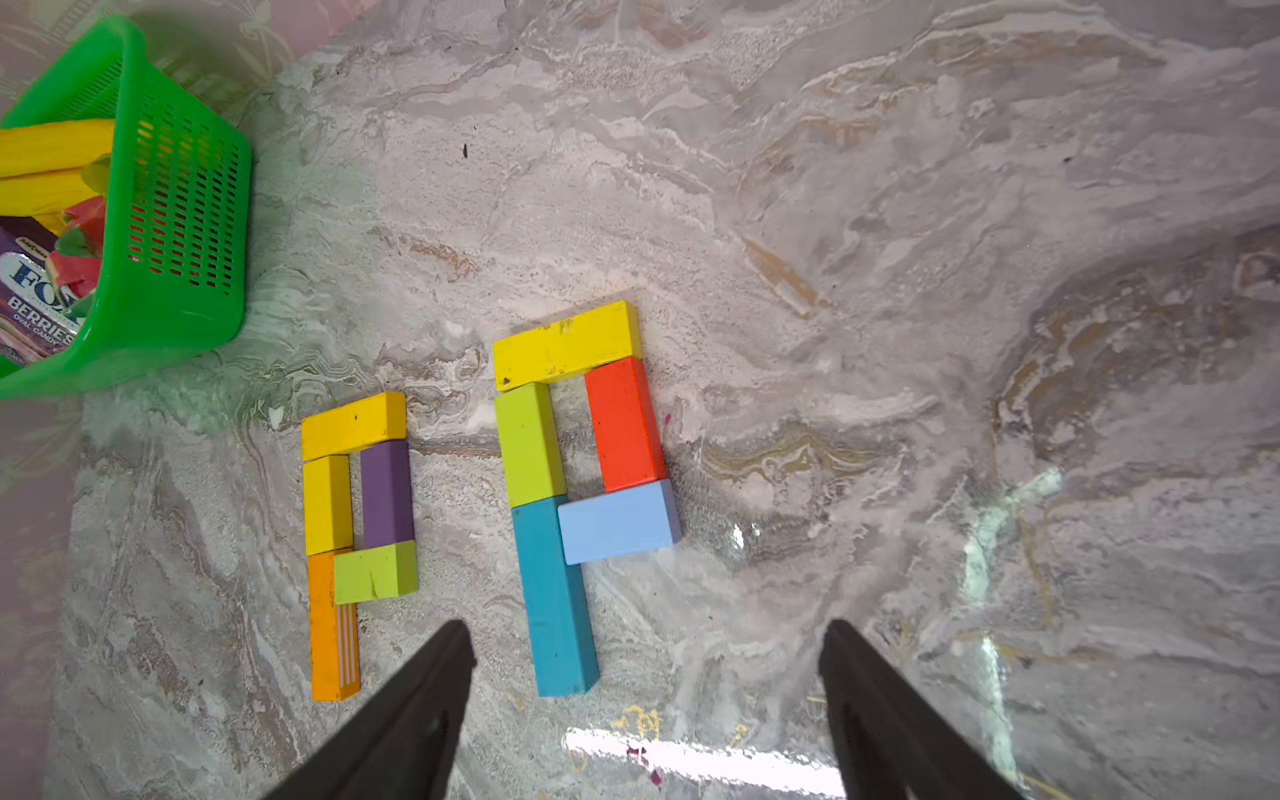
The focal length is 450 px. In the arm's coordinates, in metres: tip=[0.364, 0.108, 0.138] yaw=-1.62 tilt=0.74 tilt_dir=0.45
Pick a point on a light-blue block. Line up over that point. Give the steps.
Light-blue block: pixel (567, 668)
Going straight down, the gripper lands at: (751, 556)
Offset right in the picture: about -0.090 m
Offset up in the picture: about -0.055 m
Picture right, in the arm's axes = (cos(yaw), sin(yaw)) = (cos(-1.62), sin(-1.62)) = (-0.049, -0.999)
Picture up, in the arm's axes = (-sin(yaw), cos(yaw)) = (0.999, -0.049)
Move = offset right * picture right + offset up * picture up = -0.090 * (-0.049, -0.999) + (-0.055) * (0.999, -0.049) = (-0.051, 0.093) m
Goal = tip + move = (0.364, 0.108) + (-0.051, 0.093) = (0.313, 0.201) m
Distance to move = sqrt((-0.051)^2 + 0.093^2) = 0.106 m
Lined up to begin with (within 0.02 m)? 0.106 >= 0.02, so no
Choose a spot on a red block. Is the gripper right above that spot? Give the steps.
Red block: pixel (629, 443)
Going straight down, the gripper lands at: (751, 556)
Offset right in the picture: about -0.055 m
Offset up in the picture: about 0.049 m
Picture right, in the arm's axes = (cos(yaw), sin(yaw)) = (cos(-1.62), sin(-1.62)) = (-0.049, -0.999)
Picture up, in the arm's axes = (-sin(yaw), cos(yaw)) = (0.999, -0.049)
Move = offset right * picture right + offset up * picture up = -0.055 * (-0.049, -0.999) + 0.049 * (0.999, -0.049) = (0.052, 0.053) m
Goal = tip + move = (0.364, 0.108) + (0.052, 0.053) = (0.416, 0.161) m
Distance to move = sqrt(0.052^2 + 0.053^2) = 0.074 m
Lined up (within 0.02 m)? 0.074 >= 0.02, so no
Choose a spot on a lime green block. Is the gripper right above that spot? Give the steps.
Lime green block: pixel (527, 423)
Going straight down, the gripper lands at: (751, 556)
Offset right in the picture: about -0.118 m
Offset up in the picture: about 0.060 m
Picture right, in the arm's axes = (cos(yaw), sin(yaw)) = (cos(-1.62), sin(-1.62)) = (-0.049, -0.999)
Picture up, in the arm's axes = (-sin(yaw), cos(yaw)) = (0.999, -0.049)
Move = offset right * picture right + offset up * picture up = -0.118 * (-0.049, -0.999) + 0.060 * (0.999, -0.049) = (0.066, 0.115) m
Goal = tip + move = (0.364, 0.108) + (0.066, 0.115) = (0.430, 0.223) m
Distance to move = sqrt(0.066^2 + 0.115^2) = 0.133 m
Lined up (within 0.02 m)? 0.133 >= 0.02, so no
